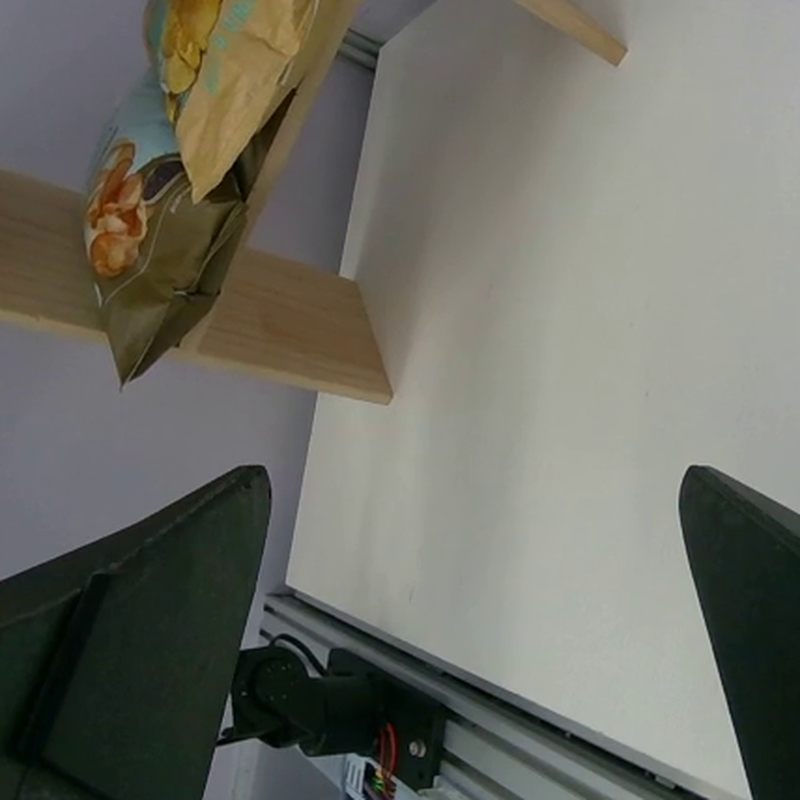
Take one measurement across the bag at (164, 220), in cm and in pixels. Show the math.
Physical span ≈ 20.2 cm
Edge pixels: (134, 90), (189, 329)
Apparent span = √((189 - 134)² + (329 - 90)²) = 245 px
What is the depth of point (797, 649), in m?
0.095
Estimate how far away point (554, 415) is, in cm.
54.5
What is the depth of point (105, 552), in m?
0.097
